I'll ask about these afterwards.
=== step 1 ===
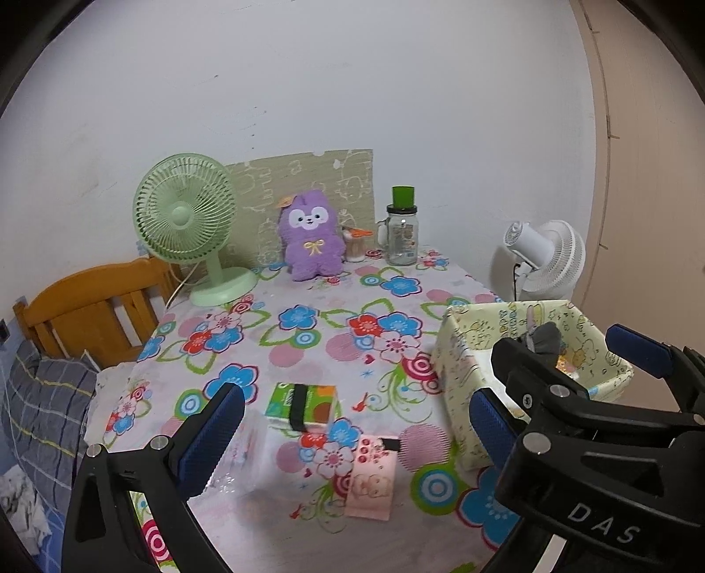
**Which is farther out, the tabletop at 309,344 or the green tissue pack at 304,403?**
The tabletop.

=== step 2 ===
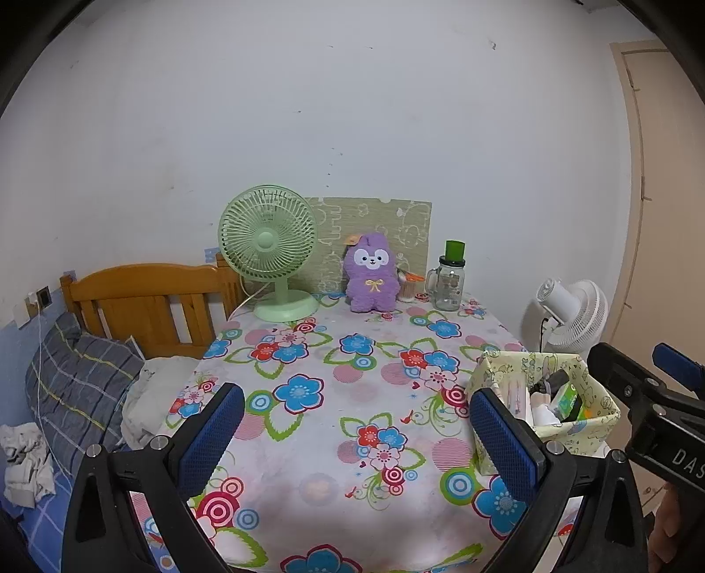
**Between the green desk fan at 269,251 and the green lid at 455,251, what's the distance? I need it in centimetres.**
Roughly 45.9 centimeters.

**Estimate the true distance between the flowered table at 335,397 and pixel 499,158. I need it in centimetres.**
Roughly 83.1 centimeters.

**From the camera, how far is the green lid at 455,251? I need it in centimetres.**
Roughly 66.3 centimeters.

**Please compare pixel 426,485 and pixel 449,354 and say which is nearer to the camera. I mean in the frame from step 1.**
Pixel 426,485.

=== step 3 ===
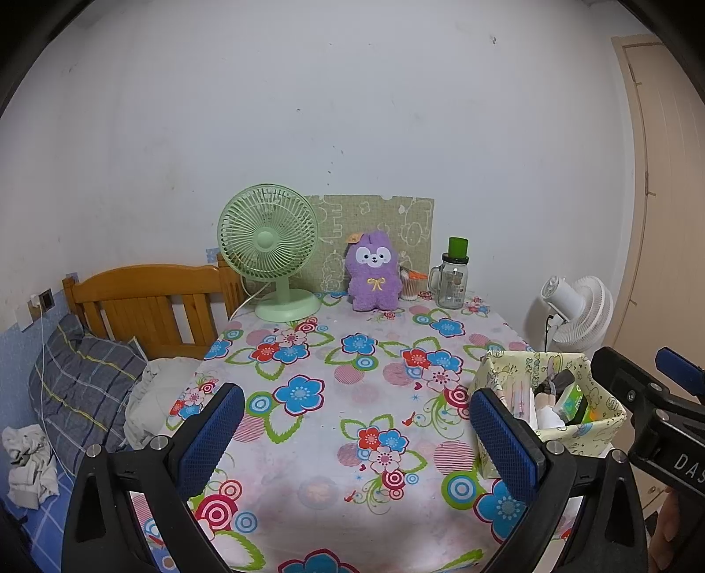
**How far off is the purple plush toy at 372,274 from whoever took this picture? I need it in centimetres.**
Roughly 68.1 centimeters.

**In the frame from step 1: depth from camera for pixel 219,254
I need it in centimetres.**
Roughly 66.4 centimeters.

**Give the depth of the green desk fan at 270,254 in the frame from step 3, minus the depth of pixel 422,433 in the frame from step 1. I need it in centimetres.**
26.9 centimeters.

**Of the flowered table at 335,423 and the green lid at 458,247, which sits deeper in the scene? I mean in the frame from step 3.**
The green lid.

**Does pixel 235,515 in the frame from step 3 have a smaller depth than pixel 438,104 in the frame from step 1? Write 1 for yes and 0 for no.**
1

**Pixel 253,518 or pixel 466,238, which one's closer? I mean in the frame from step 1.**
Pixel 253,518.

